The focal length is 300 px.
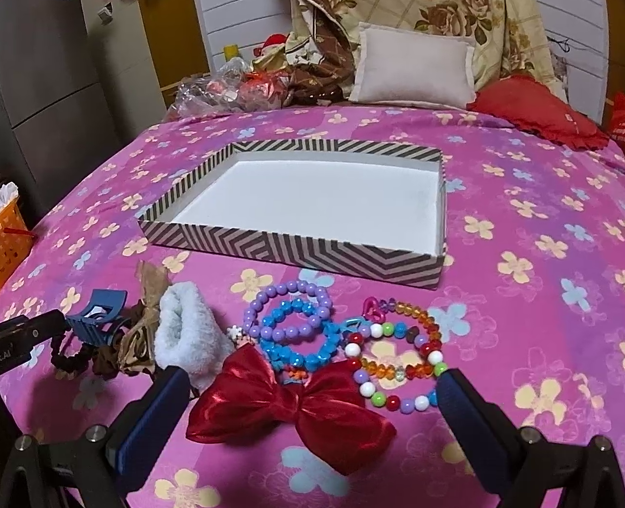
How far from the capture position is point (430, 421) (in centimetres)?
15.0

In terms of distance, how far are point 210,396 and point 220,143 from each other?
1.924ft

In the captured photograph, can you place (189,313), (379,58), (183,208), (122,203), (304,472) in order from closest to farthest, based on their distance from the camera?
(304,472), (189,313), (183,208), (122,203), (379,58)

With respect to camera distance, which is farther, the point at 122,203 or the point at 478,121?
the point at 478,121

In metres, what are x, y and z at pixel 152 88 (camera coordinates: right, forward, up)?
(-0.884, 1.317, 0.955)

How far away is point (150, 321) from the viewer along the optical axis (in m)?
0.183

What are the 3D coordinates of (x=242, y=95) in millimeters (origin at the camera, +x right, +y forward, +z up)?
(-238, 912, 552)

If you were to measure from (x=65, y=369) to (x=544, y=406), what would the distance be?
399 mm

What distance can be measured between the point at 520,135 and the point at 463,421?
69.9 centimetres

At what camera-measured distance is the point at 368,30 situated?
0.868 metres

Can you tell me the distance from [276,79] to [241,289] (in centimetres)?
92.9

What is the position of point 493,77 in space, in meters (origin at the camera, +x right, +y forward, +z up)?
(0.626, 0.771, 0.634)

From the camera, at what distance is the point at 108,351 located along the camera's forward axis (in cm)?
19.4

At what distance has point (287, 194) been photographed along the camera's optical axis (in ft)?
1.222

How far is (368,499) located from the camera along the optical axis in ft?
0.394

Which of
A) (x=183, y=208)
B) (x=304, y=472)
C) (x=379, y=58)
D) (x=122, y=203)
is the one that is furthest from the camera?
(x=379, y=58)

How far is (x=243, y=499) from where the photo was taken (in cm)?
12.6

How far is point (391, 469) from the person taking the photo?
0.132 meters

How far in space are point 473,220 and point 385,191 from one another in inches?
4.39

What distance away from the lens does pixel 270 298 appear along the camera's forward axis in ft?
0.805

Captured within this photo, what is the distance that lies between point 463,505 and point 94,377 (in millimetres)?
298

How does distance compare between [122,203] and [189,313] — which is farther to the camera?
[122,203]

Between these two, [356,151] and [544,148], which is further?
[544,148]
